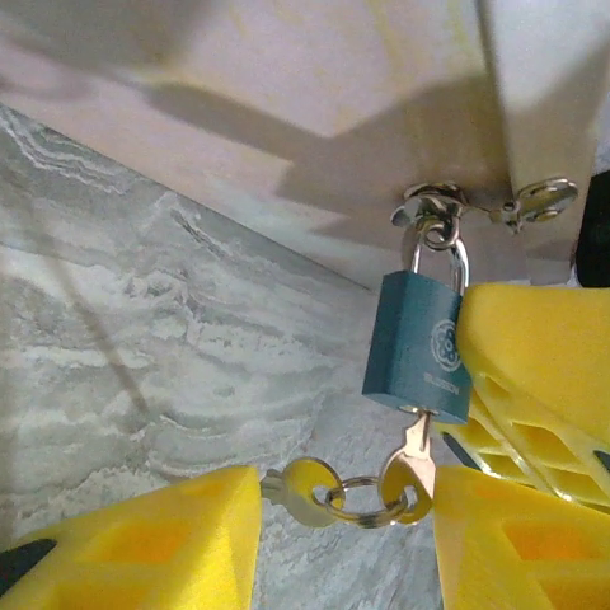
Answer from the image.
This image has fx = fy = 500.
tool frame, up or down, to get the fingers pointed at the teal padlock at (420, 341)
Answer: Up.
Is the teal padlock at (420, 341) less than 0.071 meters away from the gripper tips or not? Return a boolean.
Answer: True
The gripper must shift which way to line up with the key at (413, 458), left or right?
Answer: Right.
